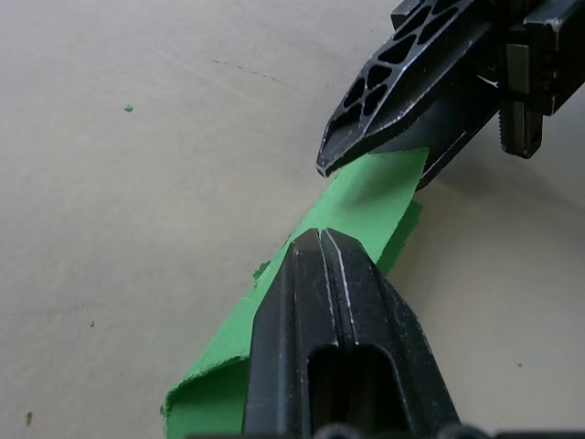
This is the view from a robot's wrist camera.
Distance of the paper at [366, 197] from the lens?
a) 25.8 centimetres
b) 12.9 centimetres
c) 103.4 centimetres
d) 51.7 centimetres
b) 12.9 centimetres
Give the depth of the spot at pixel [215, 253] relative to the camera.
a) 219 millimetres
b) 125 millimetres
b) 125 millimetres
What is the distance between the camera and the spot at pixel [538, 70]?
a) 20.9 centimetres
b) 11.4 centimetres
b) 11.4 centimetres
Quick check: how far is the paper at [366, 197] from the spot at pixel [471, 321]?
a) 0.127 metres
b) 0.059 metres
b) 0.059 metres
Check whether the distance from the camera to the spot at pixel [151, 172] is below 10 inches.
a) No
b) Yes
b) Yes
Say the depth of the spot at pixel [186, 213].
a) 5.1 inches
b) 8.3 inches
a) 5.1 inches
